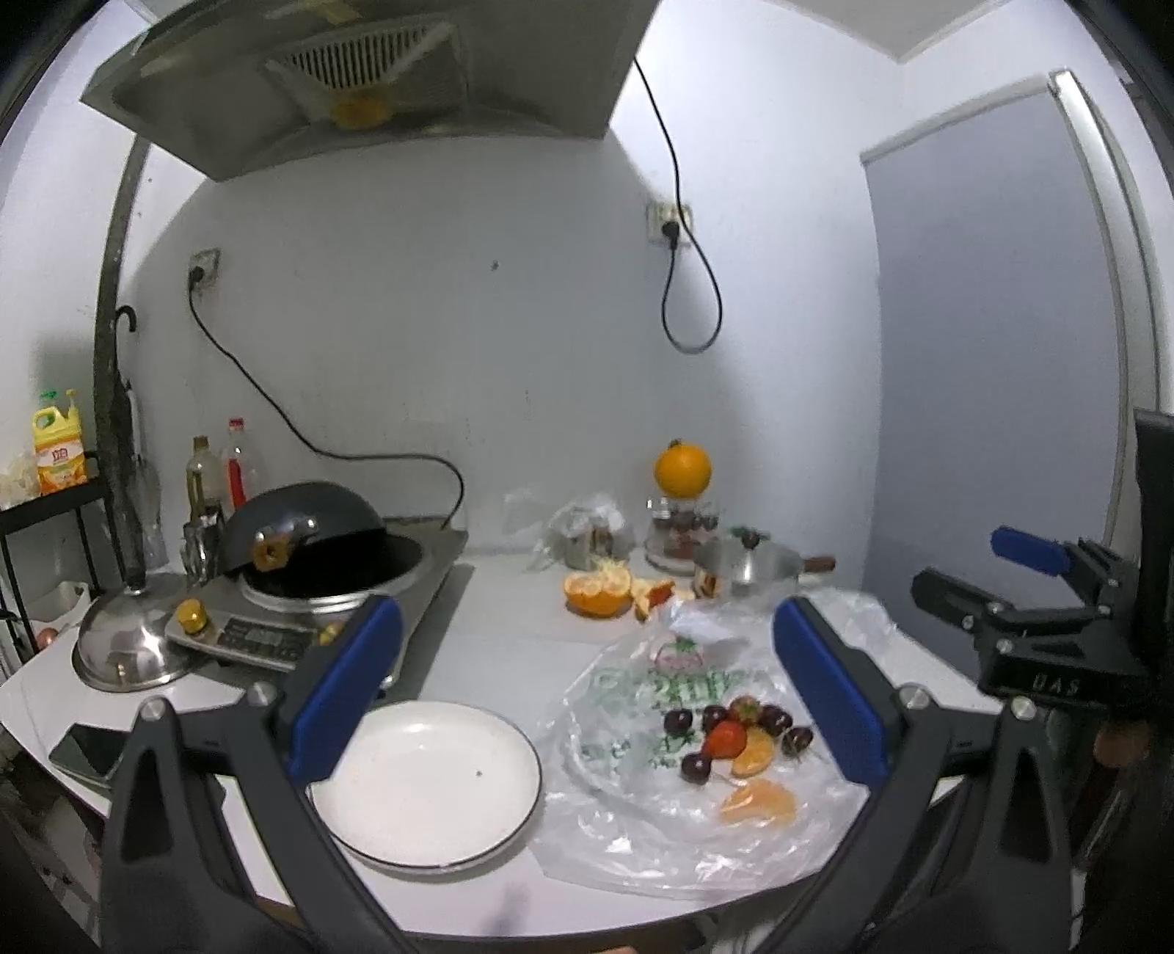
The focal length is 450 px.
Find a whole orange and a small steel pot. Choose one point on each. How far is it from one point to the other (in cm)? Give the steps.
Whole orange: at (682, 472), depth ~ 70.2 cm
Small steel pot: at (739, 564), depth ~ 59.7 cm
Gap in the image plane ~ 14.4 cm
Depth gap = 70.2 - 59.7 = 10.5 cm
Distance = sqrt(gap in the image plane**2 + depth gap**2) = sqrt(14.4**2 + 10.5**2) = 17.8 cm
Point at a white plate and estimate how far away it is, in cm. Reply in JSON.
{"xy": [434, 787], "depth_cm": 28.1}
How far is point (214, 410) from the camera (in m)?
0.70
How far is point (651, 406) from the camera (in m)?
0.83
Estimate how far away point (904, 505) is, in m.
0.64
